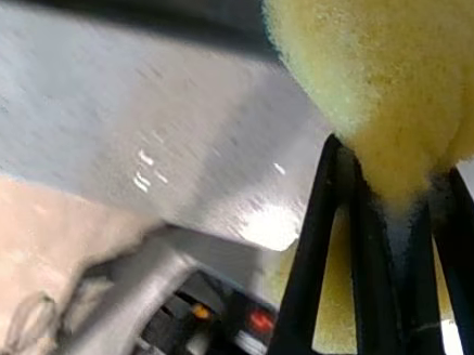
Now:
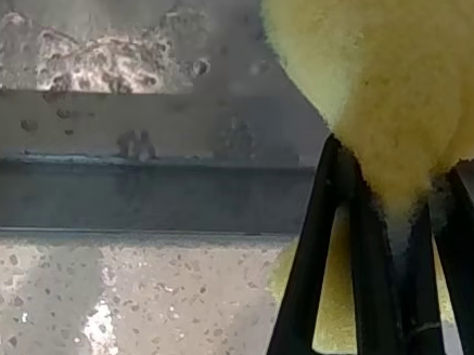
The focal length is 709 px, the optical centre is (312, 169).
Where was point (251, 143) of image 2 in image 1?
hidden
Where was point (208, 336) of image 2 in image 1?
hidden
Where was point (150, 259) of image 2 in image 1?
hidden
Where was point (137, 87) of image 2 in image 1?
out of view
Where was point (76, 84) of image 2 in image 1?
out of view
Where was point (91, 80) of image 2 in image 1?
out of view
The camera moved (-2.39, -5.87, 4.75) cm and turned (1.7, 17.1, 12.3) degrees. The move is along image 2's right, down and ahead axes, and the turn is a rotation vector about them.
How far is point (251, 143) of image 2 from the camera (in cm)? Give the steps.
Match in image 1: hidden, so can't triangulate
Estimated depth ≈ 50.1 cm
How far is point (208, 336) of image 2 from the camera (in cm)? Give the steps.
Match in image 1: hidden, so can't triangulate
Estimated depth ≈ 32.1 cm
